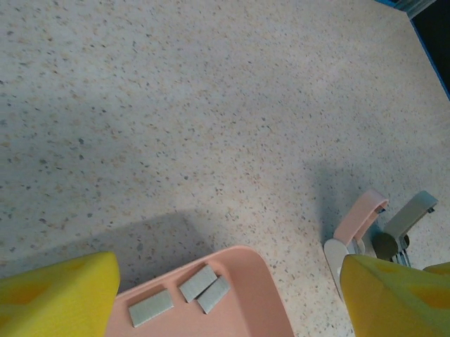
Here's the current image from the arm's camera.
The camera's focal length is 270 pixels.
The approach-axis offset between the TCP and the pink tray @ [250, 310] is 61 mm.
Relative to the end effector, the pink tray falls on the right.
